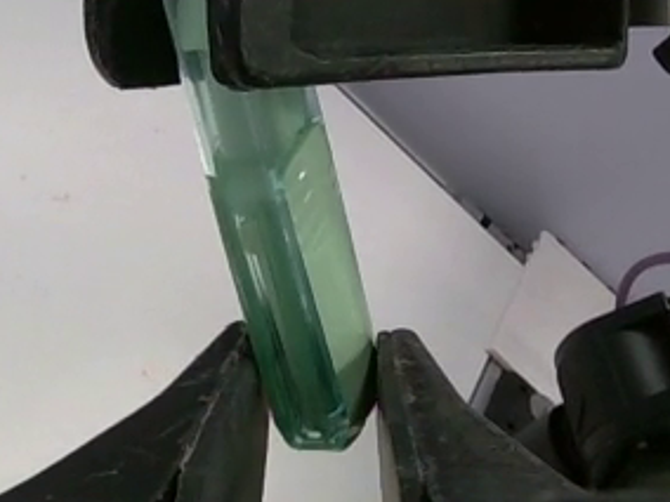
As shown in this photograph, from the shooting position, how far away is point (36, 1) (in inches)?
21.24

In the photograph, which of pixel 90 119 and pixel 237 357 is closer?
pixel 237 357

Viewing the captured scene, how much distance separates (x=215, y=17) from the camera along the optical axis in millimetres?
106

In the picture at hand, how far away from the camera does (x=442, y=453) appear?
0.295 feet

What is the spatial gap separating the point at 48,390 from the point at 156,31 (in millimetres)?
295

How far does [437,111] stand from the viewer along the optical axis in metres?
0.743

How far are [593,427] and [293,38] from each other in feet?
1.154

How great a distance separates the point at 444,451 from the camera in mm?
91

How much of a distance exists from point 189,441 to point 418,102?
2.197 ft

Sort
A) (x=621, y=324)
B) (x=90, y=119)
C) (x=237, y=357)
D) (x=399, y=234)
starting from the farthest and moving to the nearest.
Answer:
(x=399, y=234) → (x=90, y=119) → (x=621, y=324) → (x=237, y=357)

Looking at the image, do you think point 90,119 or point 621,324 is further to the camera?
point 90,119

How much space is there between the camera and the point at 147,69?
0.394ft

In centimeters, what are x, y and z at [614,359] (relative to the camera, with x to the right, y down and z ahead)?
(13.1, 5.1, 42.8)

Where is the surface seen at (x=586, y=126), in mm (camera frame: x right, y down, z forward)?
(194, -96, 705)

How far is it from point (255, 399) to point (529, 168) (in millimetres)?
630

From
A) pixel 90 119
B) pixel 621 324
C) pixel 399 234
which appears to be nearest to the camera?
pixel 621 324

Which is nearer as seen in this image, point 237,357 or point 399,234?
point 237,357

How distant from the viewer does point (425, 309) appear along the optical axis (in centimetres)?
59.1

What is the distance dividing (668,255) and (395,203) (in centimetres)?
24.0

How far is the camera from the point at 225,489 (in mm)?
109

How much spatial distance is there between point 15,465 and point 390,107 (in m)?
0.477

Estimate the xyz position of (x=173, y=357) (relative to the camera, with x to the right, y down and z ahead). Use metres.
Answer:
(-0.076, 0.050, 0.439)

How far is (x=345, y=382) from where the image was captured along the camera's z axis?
5.25 inches
